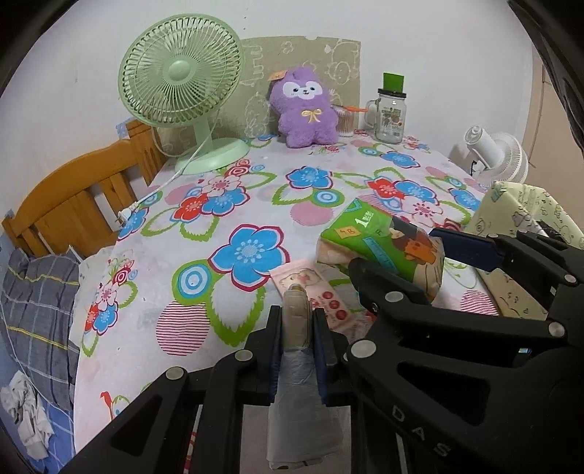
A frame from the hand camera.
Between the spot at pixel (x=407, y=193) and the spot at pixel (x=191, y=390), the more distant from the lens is the spot at pixel (x=407, y=193).
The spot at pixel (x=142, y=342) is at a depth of 16.5 cm.
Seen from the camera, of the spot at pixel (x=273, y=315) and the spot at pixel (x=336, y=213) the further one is the spot at pixel (x=336, y=213).
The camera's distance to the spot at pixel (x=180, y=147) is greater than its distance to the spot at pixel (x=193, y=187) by 15.1 cm.
